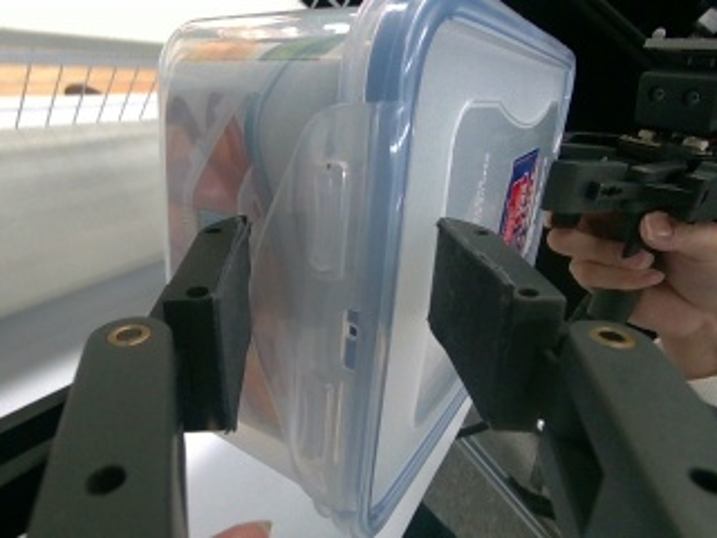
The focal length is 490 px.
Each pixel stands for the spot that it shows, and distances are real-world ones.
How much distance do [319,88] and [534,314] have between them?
0.218 ft

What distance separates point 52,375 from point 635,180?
1.123 feet

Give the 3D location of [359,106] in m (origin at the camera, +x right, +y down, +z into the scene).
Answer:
(0.000, -0.034, 0.101)

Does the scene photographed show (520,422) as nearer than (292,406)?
Yes

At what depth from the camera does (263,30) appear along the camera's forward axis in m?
0.129

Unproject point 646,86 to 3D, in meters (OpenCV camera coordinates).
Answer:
(0.162, -0.104, 0.292)

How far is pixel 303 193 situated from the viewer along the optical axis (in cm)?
11.6

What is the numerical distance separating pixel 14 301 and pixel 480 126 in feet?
0.969

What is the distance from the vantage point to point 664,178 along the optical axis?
0.248 metres

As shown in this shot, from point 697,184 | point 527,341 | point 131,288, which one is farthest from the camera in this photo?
point 131,288

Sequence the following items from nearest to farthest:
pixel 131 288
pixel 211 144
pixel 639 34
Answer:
1. pixel 211 144
2. pixel 131 288
3. pixel 639 34

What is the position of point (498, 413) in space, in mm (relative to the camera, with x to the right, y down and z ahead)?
(25, 26, 89)

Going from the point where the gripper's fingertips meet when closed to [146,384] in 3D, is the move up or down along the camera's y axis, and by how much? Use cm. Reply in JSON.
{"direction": "down", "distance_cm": 2.0}

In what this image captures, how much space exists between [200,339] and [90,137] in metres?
0.431

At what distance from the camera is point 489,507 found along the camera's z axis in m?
1.536

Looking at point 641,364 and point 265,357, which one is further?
point 265,357

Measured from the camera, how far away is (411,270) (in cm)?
13.4

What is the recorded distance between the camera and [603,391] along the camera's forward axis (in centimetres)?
6.6

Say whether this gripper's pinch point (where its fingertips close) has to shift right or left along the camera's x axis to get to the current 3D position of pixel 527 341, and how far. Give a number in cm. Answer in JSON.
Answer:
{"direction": "right", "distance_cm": 3.4}

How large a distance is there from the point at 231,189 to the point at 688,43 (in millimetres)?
274

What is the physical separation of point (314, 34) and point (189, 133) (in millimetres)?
48

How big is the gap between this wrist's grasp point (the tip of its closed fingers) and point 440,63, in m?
0.051

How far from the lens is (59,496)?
0.047 m

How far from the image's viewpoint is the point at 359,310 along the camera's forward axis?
0.114 meters

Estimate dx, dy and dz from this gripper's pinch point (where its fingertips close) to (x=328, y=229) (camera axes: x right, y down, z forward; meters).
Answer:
(-0.001, -0.005, 0.005)

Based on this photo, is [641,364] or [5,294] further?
[5,294]

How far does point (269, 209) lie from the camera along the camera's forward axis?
0.128 metres
